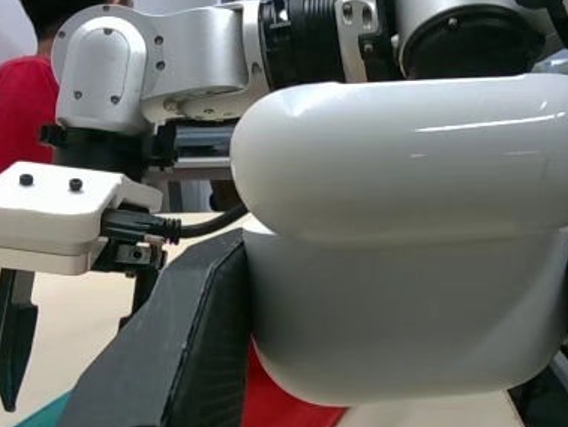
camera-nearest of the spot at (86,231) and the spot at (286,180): The spot at (286,180).
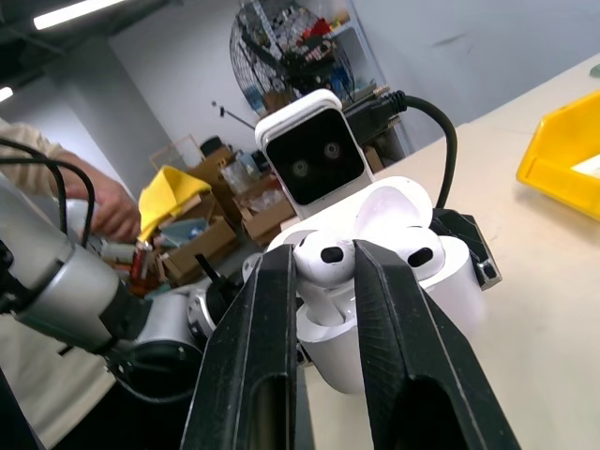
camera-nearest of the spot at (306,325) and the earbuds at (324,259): The earbuds at (324,259).
